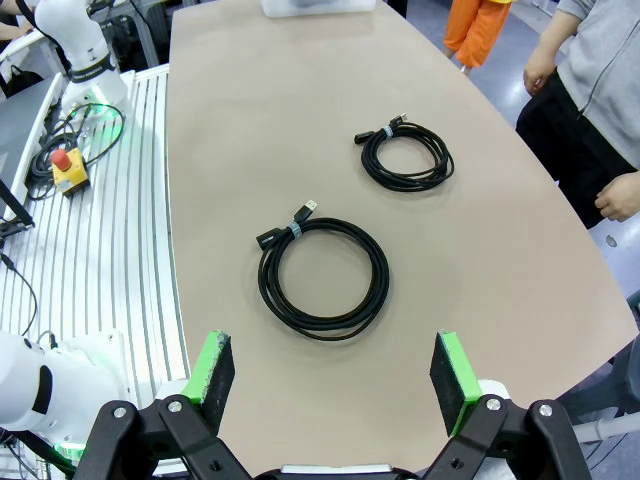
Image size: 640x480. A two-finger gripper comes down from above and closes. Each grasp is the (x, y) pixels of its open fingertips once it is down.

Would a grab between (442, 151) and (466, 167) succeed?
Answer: No

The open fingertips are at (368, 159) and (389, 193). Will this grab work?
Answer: No

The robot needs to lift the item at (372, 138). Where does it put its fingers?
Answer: [[429, 163], [455, 179]]

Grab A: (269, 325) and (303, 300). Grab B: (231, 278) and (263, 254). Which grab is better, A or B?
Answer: A

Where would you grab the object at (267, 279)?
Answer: [[252, 271], [288, 272]]

